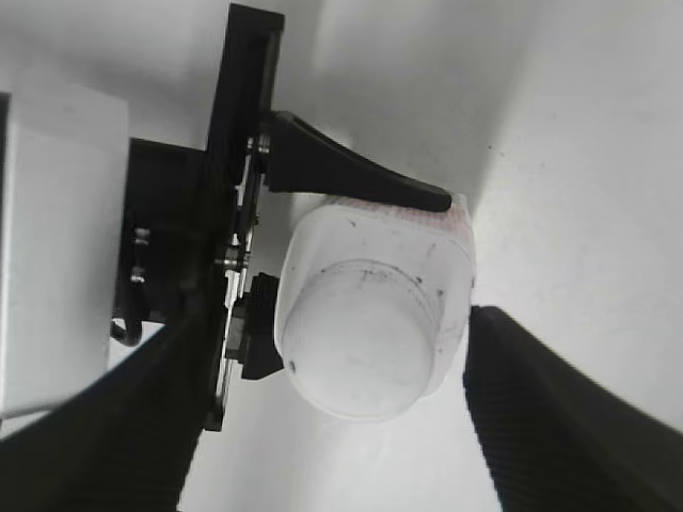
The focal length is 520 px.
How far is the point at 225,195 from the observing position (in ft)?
0.567

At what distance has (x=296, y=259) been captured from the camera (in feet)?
0.508

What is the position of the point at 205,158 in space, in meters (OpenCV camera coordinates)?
(-0.045, -0.025, 0.169)

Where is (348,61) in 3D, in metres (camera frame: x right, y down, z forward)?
(0.002, -0.078, 0.233)

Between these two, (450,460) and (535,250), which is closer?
(535,250)

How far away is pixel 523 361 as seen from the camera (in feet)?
0.303

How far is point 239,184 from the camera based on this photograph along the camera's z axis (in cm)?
18.2

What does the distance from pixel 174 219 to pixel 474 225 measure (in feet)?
0.459

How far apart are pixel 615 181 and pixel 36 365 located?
221mm

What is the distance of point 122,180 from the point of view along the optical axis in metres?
0.103

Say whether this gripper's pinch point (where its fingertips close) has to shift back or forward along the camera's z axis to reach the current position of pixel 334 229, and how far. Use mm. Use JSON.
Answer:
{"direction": "forward", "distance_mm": 29}

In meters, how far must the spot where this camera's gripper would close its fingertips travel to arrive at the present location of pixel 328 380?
0.013

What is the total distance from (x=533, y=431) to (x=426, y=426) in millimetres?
207

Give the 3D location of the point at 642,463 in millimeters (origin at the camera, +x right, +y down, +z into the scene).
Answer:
(36, 28, 64)

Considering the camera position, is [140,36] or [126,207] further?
[140,36]

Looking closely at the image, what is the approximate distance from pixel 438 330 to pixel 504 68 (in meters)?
0.135

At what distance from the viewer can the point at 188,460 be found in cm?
10.7

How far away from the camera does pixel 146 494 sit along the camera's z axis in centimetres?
8.6

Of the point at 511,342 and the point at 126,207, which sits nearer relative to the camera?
the point at 511,342

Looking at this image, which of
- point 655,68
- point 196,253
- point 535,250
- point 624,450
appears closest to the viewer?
point 624,450

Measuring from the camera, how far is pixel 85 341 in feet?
0.357

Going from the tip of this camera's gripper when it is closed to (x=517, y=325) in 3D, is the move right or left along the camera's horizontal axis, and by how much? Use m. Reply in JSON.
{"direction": "right", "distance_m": 0.036}

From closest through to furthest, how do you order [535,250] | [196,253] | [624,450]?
[624,450] < [196,253] < [535,250]

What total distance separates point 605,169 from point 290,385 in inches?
7.52

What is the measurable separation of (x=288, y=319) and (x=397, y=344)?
29 millimetres

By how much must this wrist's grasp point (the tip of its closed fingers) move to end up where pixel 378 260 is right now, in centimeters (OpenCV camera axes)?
(1.1, -1.9, 2.3)

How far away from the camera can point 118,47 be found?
0.826 feet
